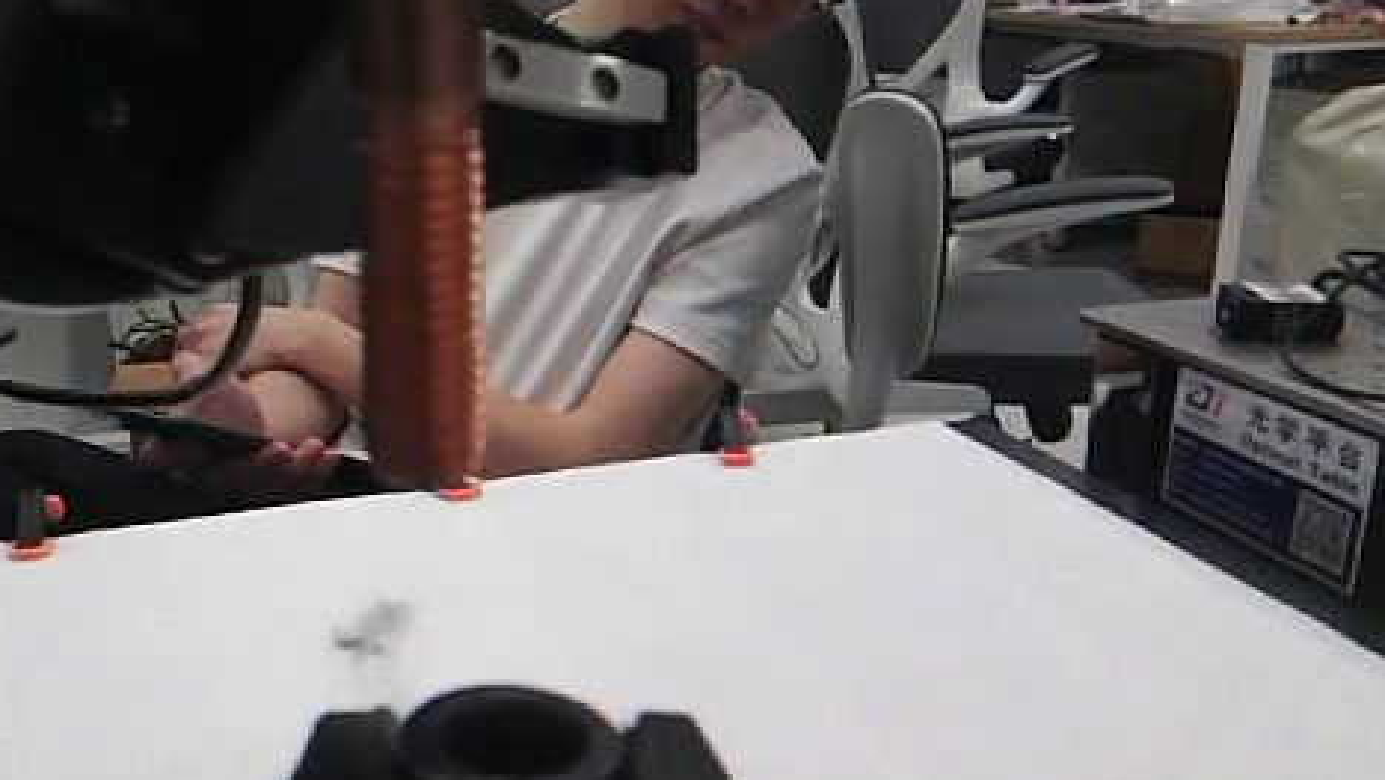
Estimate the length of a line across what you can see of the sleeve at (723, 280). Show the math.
True size ≈ 12.6 cm
Edges: (690, 354), (766, 187)
Size in the image = √((766 − 690)² + (354 − 187)²) = 183 px
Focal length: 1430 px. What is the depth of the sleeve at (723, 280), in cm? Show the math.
Depth = focal length × true size ÷ size in the image = 1430 × 12.6 ÷ 183 = 98.5 cm
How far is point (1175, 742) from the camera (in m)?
0.473
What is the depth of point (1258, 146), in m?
2.916
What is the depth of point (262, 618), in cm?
57.2
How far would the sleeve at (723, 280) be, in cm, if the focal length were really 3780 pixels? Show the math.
Depth = focal length × true size ÷ size in the image = 3780 × 12.6 ÷ 183 = 260.3 cm
